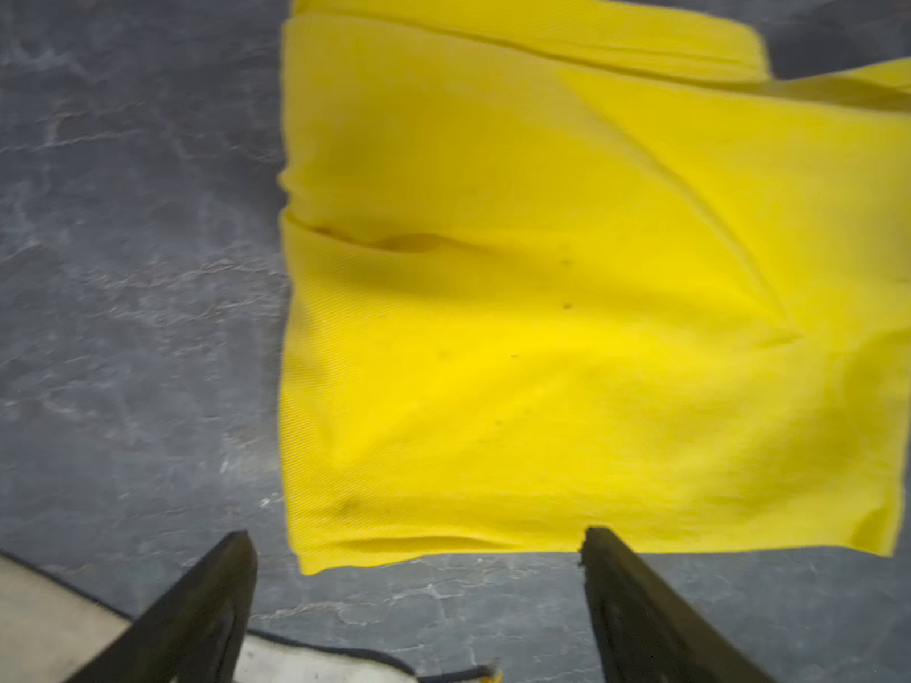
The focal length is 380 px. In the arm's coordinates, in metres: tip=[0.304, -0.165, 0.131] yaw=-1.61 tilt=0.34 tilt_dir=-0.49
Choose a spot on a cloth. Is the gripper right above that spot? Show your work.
Cloth: pixel (618, 250)
Where the gripper would land: (379, 417)
Offset right in the image: about 0.106 m
Offset up in the image: about 0.073 m
Image right, in the arm's axes = (cos(yaw), sin(yaw)) = (cos(-1.61), sin(-1.61)) = (-0.039, -0.999)
Image up, in the arm's axes = (-sin(yaw), cos(yaw)) = (0.999, -0.039)
Move = offset right * image right + offset up * image up = 0.106 * (-0.039, -0.999) + 0.073 * (0.999, -0.039) = (0.069, -0.109) m
New position = tip + move = (0.304, -0.165) + (0.069, -0.109) = (0.373, -0.274) m
Distance to move = sqrt(0.069^2 + (-0.109)^2) = 0.129 m
Lined up (within 0.02 m)? 0.129 >= 0.02, so no
